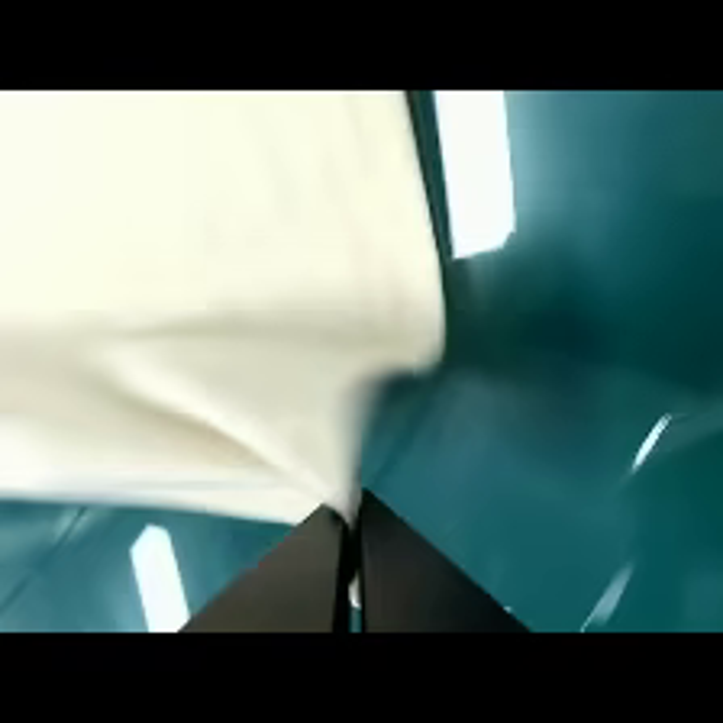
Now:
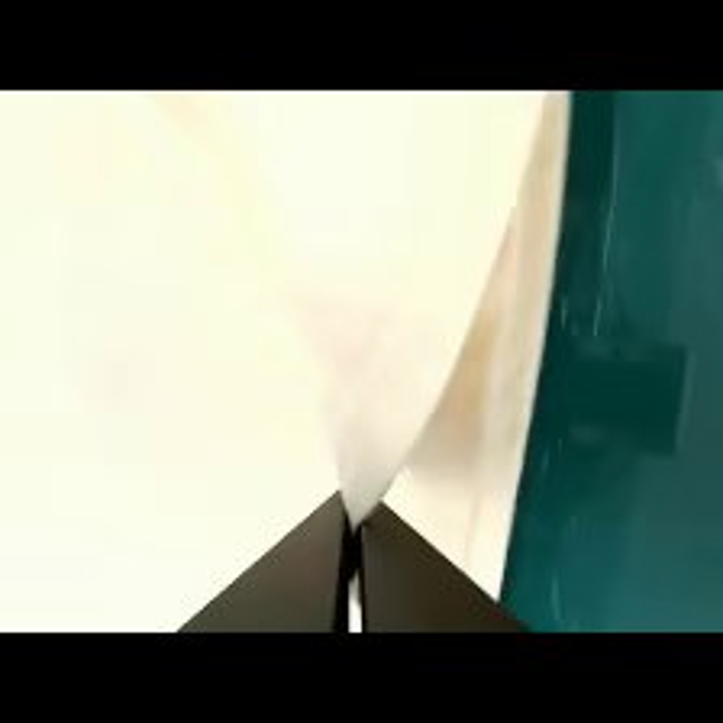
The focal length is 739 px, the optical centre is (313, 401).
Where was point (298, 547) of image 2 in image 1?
on the gripper
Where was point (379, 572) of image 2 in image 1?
on the gripper
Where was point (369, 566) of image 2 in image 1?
on the gripper
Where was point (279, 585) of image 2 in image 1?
on the gripper
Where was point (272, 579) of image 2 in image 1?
on the gripper
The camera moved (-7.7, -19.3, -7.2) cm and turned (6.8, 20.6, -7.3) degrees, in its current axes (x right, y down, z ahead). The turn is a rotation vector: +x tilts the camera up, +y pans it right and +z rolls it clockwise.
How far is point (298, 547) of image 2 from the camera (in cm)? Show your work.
Same point in image 1: it moves with the camera, so can't triangulate
Depth by eye: about 13.4 cm
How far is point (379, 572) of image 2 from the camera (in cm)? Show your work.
Same point in image 1: it moves with the camera, so can't triangulate
Depth by eye: about 12.7 cm
